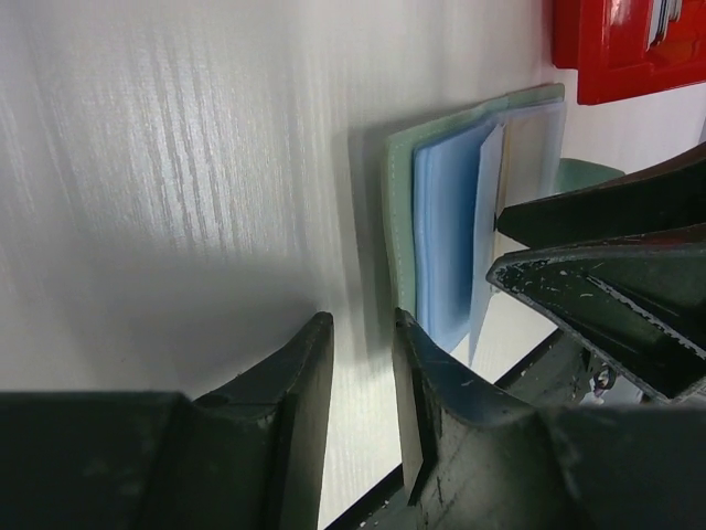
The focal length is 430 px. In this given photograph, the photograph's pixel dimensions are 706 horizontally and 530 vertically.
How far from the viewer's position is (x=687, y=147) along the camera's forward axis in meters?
0.535

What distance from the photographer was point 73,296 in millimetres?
93

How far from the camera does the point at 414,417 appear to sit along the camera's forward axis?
0.082 metres

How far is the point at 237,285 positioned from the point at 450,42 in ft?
0.389

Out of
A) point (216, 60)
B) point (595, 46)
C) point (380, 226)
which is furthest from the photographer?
point (595, 46)

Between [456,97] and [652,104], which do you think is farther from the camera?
[652,104]

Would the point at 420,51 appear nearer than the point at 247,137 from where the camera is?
No

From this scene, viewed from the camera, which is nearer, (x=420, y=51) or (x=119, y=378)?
(x=119, y=378)

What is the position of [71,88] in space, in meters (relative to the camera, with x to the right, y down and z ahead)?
(-0.056, -0.035, 0.083)

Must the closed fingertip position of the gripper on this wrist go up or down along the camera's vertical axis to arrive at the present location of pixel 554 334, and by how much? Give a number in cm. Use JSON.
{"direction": "down", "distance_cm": 3.6}

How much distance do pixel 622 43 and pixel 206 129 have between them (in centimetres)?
18.2

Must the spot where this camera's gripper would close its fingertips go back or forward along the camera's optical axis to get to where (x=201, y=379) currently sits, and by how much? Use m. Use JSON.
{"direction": "back", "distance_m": 0.028}

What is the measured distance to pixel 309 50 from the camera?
118mm

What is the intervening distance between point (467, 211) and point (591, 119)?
0.541 ft

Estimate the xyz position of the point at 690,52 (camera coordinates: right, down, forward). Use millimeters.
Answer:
(149, -96, 191)

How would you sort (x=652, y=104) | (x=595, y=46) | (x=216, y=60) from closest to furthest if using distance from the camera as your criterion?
(x=216, y=60) → (x=595, y=46) → (x=652, y=104)

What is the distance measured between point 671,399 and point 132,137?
0.190 meters

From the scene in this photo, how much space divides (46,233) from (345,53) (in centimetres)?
9.2

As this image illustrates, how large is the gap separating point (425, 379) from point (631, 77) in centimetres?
18.3

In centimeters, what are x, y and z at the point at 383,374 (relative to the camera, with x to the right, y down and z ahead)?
(1.1, 4.7, 18.7)

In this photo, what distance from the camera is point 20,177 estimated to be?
0.267ft

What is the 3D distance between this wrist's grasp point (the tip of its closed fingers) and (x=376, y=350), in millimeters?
33

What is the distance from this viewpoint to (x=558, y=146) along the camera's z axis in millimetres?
247

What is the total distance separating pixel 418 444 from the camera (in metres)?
0.077

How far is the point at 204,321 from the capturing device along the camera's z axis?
4.63 inches

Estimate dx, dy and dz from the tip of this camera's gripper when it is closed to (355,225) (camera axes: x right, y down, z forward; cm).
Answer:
(-0.2, -3.3, 0.0)

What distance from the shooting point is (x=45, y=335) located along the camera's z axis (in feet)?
0.299
